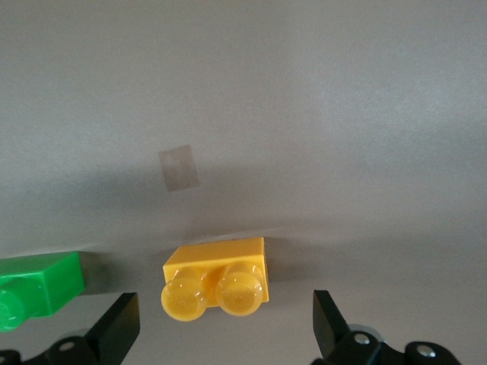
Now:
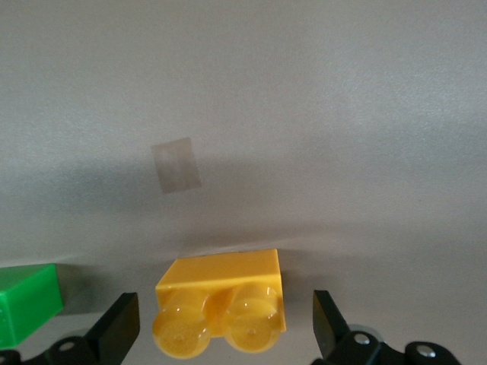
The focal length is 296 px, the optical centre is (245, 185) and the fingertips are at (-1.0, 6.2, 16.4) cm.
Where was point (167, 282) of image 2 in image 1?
[172, 263]
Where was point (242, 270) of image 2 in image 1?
[233, 252]
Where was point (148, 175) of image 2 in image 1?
[156, 176]
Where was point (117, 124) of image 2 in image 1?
[129, 134]
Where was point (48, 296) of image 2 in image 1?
[73, 277]
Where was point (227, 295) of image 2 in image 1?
[220, 271]
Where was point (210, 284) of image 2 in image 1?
[207, 263]
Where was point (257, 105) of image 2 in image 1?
[245, 117]
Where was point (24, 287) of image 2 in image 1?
[55, 269]
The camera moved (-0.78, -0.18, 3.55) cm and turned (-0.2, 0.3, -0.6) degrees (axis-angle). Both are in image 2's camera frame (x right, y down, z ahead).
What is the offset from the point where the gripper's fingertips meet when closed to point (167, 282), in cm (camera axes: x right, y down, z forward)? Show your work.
Same point in image 1: (172, 263)
Lens distortion: small
Corrected for the turn = (172, 263) rotated by (0.2, -0.3, 0.6) degrees = (170, 261)
Shift in y = 261 − 282 = -21 px
Pixels from centre = 261 − 185 = 76 px
Depth = (focal length × move down − pixels from centre × move ahead) ÷ shift = (296 × (-0.18) − 76 × 3.55) ÷ (-21) = (-53.28 − 269.8) ÷ (-21) = -323.08 ÷ (-21) = 15.4 cm
Right of the camera = (x − centre x) × depth ÷ focal length = (167 − 245) × 15.4 ÷ 296 = -4.1 cm
Down from the camera = (y − centre y) × depth ÷ focal length = (282 − 185) × 15.4 ÷ 296 = 5.0 cm
From the fingertips = (right, down, depth) − fingertips = (-4.1, 5.0, 15.4) − (-1.0, 6.2, 16.4) = (-3.1, -1.2, -1.0) cm
Would closing now pinch that exact spot? maybe
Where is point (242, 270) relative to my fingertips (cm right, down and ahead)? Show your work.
Same point in image 1: (233, 252)
Lens distortion: small
Corrected for the turn = (233, 252) rotated by (0.2, -0.3, 0.6) degrees = (231, 251)
Shift in y = 251 − 270 = -19 px
Pixels from centre = 251 − 185 = 66 px
Depth = (focal length × move down − pixels from centre × move ahead) ÷ shift = (296 × (-0.18) − 66 × 3.55) ÷ (-19) = (-53.28 − 234.3) ÷ (-19) = -287.58 ÷ (-19) = 15.1 cm
Right of the camera = (x − centre x) × depth ÷ focal length = (242 − 245) × 15.1 ÷ 296 = -0.2 cm
Down from the camera = (y − centre y) × depth ÷ focal length = (270 − 185) × 15.1 ÷ 296 = 4.3 cm
From the fingertips = (right, down, depth) − fingertips = (-0.2, 4.3, 15.1) − (-1.0, 6.2, 16.4) = (0.8, -1.9, -1.3) cm
Would closing now pinch that exact spot? no
